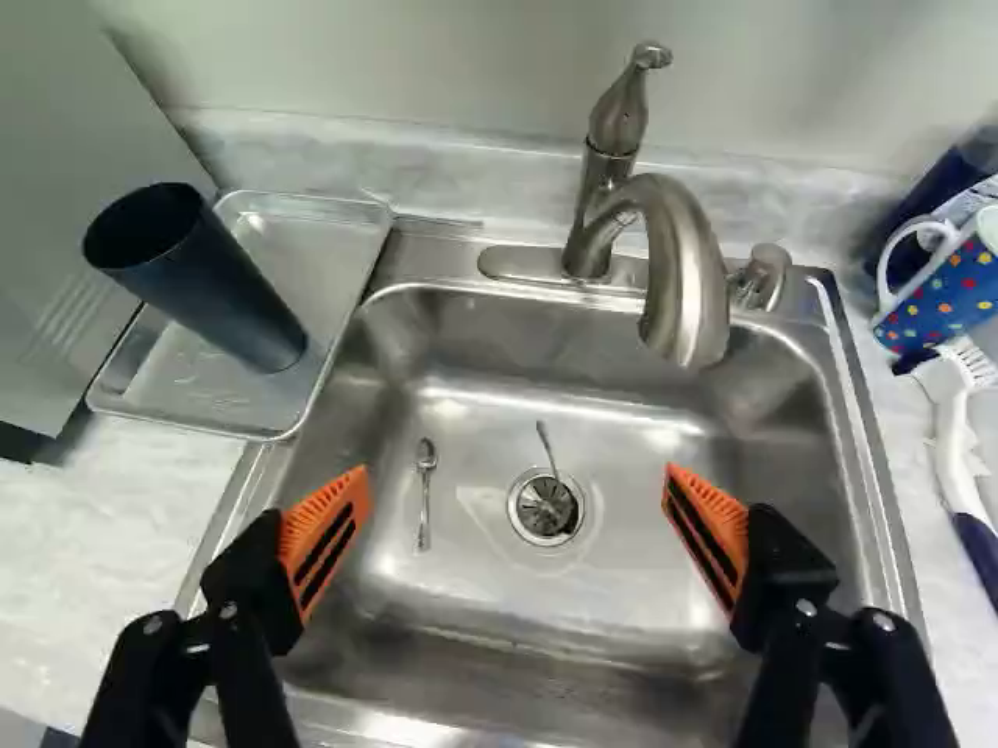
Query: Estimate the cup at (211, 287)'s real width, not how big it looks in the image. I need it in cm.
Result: 8.3 cm
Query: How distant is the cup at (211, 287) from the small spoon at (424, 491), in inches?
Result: 14.5 in
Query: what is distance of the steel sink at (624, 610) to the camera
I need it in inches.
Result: 19.3 in
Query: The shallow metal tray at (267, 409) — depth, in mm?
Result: 381 mm
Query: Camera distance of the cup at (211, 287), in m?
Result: 0.288 m
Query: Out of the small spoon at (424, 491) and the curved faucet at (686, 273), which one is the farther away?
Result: The small spoon
